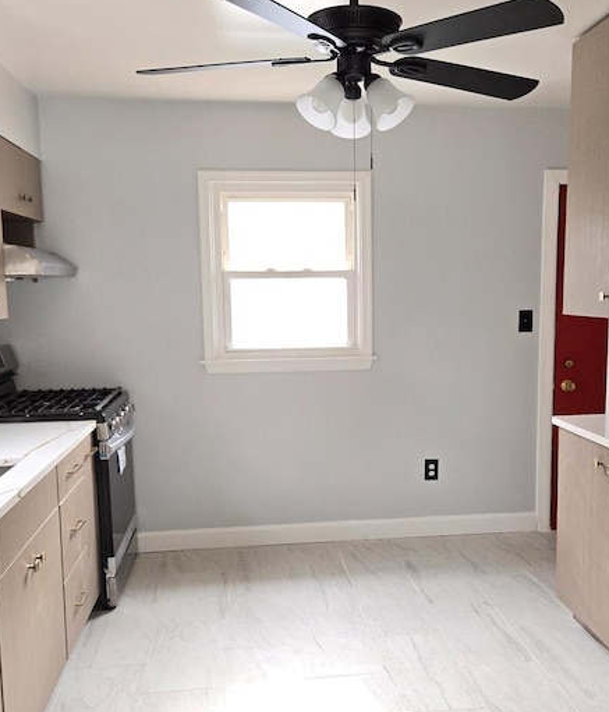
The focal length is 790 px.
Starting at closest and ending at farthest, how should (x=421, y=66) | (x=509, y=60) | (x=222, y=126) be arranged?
1. (x=421, y=66)
2. (x=509, y=60)
3. (x=222, y=126)

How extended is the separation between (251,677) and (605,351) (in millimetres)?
2828

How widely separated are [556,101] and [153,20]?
89.9 inches

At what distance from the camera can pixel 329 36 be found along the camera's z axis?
7.19 feet

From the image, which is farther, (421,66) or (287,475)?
(287,475)

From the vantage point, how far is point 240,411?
4.36 meters

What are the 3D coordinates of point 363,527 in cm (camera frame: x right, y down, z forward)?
(34, 98, 446)

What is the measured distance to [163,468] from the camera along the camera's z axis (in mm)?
4338

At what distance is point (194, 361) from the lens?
4.31 metres

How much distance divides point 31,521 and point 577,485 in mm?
2026

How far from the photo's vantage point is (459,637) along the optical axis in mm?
3184

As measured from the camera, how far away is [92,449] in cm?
350

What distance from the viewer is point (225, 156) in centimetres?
425

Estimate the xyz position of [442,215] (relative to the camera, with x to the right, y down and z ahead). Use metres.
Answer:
(0.76, -0.77, 4.38)

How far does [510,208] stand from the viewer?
441 centimetres

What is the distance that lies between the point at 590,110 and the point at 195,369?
234 cm

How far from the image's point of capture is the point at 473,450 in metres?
4.52

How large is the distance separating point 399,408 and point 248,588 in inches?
52.6

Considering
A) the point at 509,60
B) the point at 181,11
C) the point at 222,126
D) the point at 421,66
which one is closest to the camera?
the point at 421,66

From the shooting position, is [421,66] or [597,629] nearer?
[421,66]

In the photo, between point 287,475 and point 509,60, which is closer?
point 509,60

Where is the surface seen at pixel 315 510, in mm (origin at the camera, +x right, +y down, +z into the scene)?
(63, 881, 4448)

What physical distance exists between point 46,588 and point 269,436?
188cm
